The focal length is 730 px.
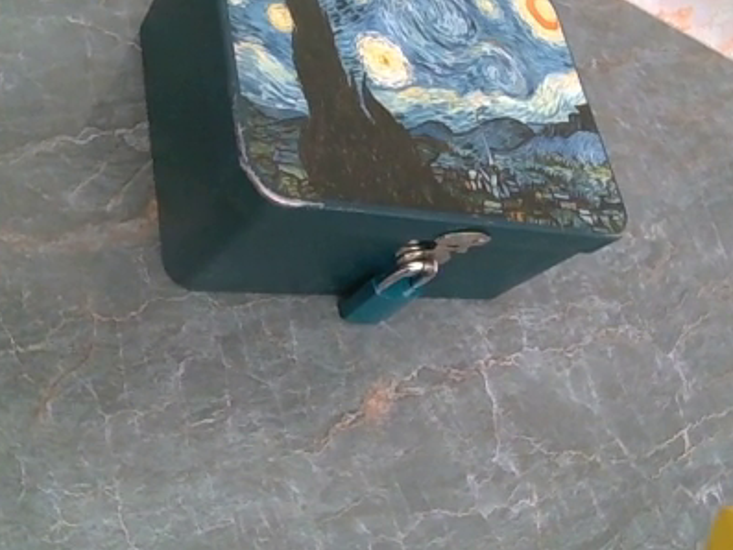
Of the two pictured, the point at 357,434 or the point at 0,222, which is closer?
the point at 0,222

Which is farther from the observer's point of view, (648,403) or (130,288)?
(648,403)

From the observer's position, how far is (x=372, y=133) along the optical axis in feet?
0.769

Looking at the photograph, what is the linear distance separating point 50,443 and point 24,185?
8.8 cm

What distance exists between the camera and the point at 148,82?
27.9cm

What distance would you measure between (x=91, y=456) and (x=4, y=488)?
26 millimetres

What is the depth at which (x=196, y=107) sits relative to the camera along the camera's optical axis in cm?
23.1

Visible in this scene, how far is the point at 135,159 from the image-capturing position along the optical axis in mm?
268

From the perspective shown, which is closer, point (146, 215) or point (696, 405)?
point (146, 215)

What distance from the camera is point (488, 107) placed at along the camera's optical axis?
27.5 centimetres

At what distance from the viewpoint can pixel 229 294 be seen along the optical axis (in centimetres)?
26.9

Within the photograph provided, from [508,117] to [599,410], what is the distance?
0.528 ft

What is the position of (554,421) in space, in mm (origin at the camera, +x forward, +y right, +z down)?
(340, 87, 68)

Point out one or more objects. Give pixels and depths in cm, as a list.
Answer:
- tiny teal padlock (379, 299): 28.1 cm
- Starry Night tin (379, 104): 24.2 cm

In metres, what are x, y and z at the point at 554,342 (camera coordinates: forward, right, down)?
(0.361, 0.092, 0.033)

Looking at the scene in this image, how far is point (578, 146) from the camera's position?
300mm

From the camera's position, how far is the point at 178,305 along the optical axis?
0.255 meters

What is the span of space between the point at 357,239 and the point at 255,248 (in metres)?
0.034
